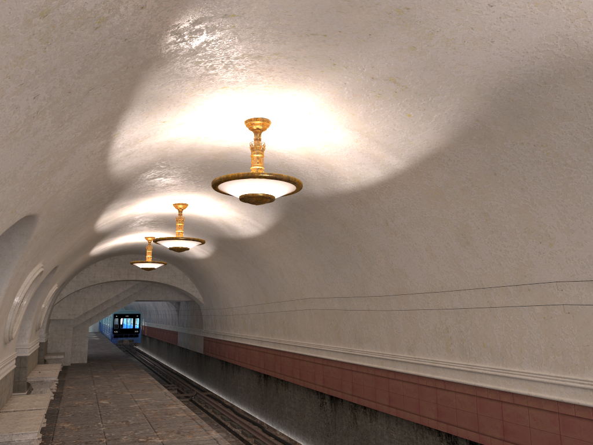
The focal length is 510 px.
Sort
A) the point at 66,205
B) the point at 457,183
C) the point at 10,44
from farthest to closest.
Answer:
the point at 66,205 → the point at 457,183 → the point at 10,44

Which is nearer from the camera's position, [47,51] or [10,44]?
[10,44]

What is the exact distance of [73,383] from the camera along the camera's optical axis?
46.3ft

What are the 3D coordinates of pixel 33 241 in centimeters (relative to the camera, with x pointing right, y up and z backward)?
(-308, -23, -603)

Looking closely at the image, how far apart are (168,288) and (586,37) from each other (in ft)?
65.4

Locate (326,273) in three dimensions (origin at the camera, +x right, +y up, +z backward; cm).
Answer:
(56, -96, -962)

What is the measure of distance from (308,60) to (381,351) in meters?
5.45

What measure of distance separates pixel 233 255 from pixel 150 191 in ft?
16.5

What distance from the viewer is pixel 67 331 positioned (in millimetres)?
19094

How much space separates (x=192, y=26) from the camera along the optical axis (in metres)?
3.34

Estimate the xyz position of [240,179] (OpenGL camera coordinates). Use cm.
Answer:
(-58, 44, -527)

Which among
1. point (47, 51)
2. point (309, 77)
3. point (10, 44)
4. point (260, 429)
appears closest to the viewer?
point (10, 44)

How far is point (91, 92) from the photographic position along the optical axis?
340 centimetres

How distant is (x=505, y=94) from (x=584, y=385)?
294 cm

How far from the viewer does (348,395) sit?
30.6 feet

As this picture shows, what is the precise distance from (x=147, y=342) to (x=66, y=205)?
32818 millimetres

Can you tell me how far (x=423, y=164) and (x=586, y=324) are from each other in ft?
7.45

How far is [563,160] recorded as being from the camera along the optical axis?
4.47 meters

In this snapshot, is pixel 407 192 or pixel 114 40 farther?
pixel 407 192

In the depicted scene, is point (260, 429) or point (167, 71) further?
point (260, 429)

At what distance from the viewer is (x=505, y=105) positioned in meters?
4.38

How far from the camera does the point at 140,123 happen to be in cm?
483

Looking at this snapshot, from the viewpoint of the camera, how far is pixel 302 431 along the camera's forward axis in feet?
37.2
